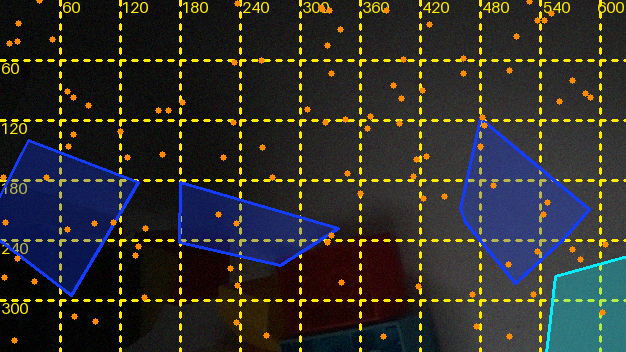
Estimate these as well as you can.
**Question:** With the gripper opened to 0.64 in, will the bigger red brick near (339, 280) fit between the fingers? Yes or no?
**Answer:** no

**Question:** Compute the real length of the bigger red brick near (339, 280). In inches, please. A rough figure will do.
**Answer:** I'd guess 2 in.

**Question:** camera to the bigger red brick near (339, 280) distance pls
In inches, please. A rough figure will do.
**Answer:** It's 9 in away.

